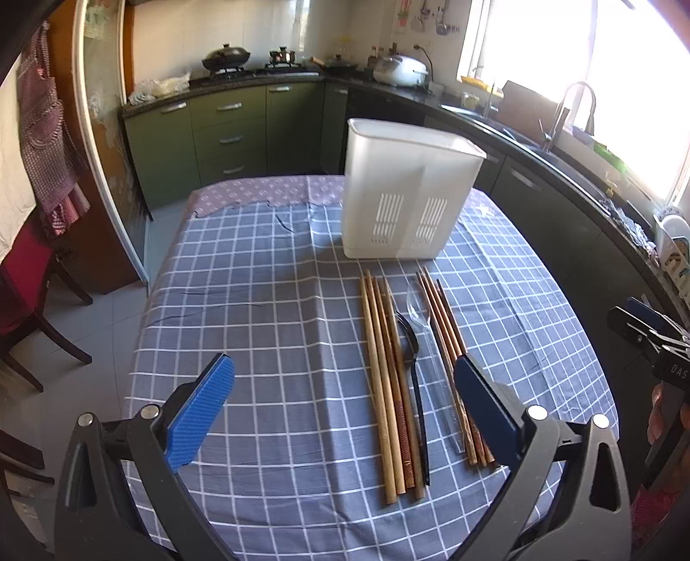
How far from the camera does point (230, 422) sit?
187 millimetres

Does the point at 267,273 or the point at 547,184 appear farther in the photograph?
the point at 547,184

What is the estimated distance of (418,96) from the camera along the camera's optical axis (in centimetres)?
104.6

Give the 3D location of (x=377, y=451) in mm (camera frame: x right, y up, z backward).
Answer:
(29, -138, -186)

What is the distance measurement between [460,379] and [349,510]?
15.2cm

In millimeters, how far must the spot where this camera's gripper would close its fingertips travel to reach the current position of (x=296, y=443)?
115

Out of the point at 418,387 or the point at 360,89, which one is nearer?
the point at 418,387

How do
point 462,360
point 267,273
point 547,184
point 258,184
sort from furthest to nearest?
point 547,184
point 258,184
point 267,273
point 462,360

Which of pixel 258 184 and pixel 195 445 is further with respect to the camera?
pixel 258 184

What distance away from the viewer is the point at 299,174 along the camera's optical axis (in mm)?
1851

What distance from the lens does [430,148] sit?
21.7 cm

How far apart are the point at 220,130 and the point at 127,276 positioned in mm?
992

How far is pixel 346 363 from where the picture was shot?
0.238 meters

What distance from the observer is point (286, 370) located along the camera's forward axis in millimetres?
227

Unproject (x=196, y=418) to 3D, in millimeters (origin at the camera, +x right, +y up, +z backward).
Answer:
(-50, -46, -72)

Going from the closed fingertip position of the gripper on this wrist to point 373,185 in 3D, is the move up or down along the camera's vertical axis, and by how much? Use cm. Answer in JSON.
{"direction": "up", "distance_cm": 13.1}

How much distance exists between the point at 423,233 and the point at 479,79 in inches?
59.64

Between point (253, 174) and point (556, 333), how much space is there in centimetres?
183.4

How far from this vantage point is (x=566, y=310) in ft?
1.019

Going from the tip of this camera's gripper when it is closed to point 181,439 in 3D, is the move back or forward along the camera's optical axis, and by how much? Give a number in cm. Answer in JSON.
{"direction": "back", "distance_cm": 7.0}

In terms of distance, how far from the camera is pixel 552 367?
0.803 ft

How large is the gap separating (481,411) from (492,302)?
0.885ft

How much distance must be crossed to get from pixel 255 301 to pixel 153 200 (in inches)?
64.95

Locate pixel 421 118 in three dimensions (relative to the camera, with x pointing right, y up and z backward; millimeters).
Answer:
(333, 694, -934)

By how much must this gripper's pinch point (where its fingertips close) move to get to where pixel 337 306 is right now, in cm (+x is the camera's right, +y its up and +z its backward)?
(-0.5, 1.0, -14.9)

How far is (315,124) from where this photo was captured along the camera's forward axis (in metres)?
1.589

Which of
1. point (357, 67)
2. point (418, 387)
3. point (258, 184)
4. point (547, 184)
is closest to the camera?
point (418, 387)
